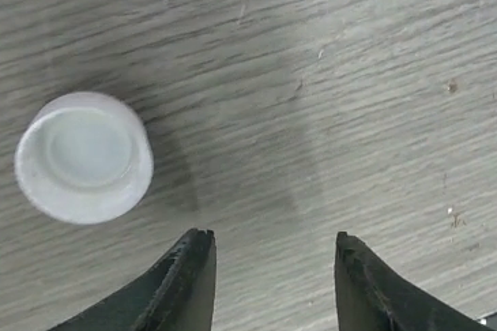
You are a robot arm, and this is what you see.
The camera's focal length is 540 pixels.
Edge to edge, the small round white plastic cap at (83,155) spans 0.031 m.
The z-distance from the camera to the small round white plastic cap at (83,155) is 0.140 m.
